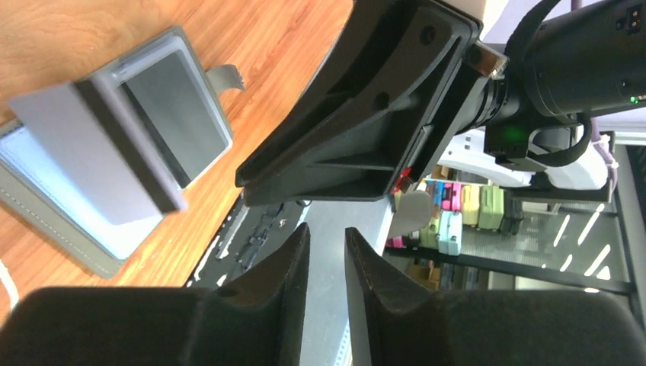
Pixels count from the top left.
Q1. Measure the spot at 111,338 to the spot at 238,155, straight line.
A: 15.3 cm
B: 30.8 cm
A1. B

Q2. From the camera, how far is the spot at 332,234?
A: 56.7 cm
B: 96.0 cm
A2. A

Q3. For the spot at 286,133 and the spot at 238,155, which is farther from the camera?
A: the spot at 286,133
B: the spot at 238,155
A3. B

